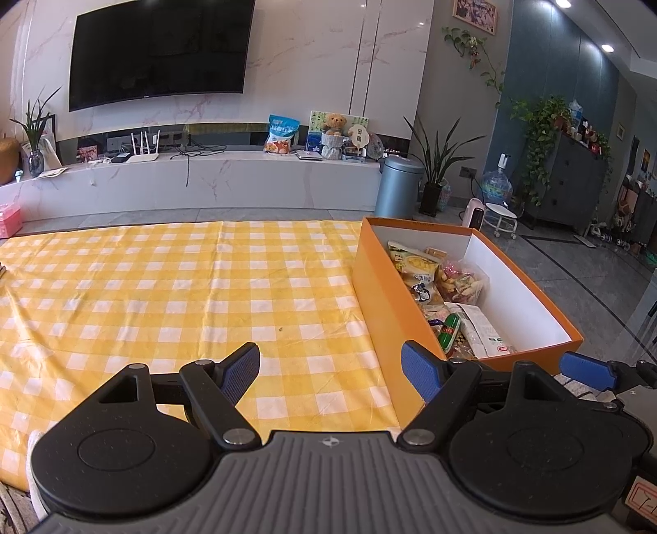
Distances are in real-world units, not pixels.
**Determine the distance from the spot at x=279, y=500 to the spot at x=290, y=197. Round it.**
1.8 m

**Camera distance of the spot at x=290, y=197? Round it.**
1.7 m

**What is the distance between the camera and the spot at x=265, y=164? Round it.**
1.6 m

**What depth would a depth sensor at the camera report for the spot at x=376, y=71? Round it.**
1.6 m

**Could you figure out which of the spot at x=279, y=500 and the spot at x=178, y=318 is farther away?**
the spot at x=178, y=318

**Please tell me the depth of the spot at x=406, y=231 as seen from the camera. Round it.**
0.5 m

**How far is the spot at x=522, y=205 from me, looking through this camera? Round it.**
1.9 m

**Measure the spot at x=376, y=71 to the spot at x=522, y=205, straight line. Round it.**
1.4 m

